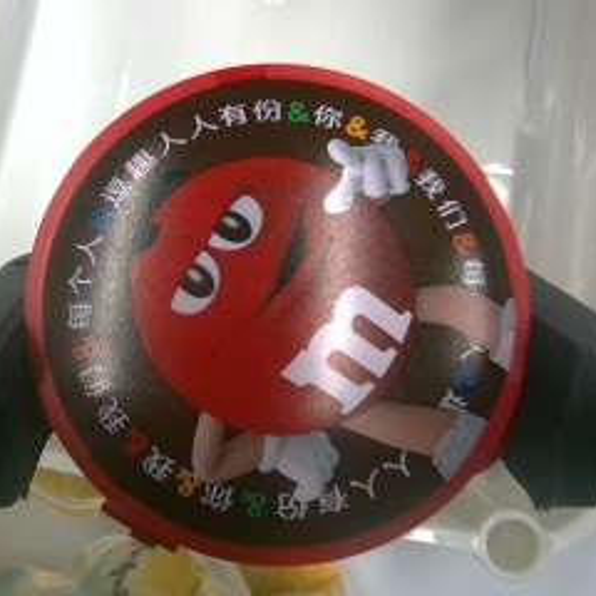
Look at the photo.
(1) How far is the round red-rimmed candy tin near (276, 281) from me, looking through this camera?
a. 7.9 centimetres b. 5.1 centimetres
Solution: a. 7.9 centimetres
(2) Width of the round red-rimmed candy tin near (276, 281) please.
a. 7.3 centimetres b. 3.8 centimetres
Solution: a. 7.3 centimetres
